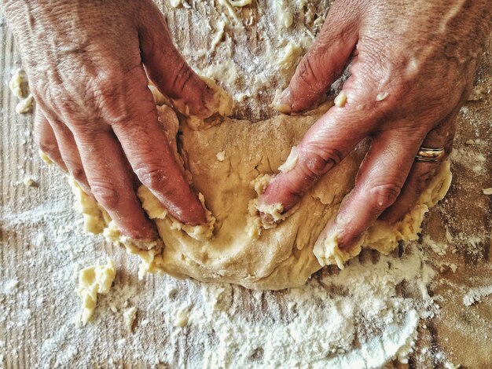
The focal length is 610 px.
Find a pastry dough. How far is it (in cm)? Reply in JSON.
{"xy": [239, 211], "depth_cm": 37.4}
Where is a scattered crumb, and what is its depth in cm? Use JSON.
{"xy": [19, 84], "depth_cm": 43.1}
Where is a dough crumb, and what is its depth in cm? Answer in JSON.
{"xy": [93, 287], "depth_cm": 40.1}
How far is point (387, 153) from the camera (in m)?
0.335
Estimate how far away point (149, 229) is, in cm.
36.5
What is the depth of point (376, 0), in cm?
32.5
